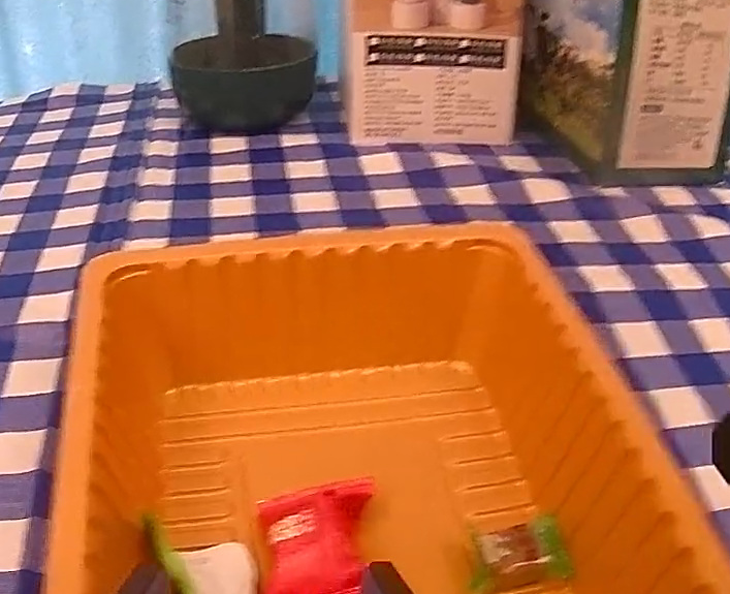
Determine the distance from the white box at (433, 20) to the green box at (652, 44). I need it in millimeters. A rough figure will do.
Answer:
165 mm
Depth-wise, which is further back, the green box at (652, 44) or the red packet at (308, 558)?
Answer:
The green box
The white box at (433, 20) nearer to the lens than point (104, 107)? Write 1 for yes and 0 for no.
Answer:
1
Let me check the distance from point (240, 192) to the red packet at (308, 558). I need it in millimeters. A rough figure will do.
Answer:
325 mm
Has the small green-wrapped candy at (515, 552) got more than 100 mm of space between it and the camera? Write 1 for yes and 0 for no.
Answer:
1
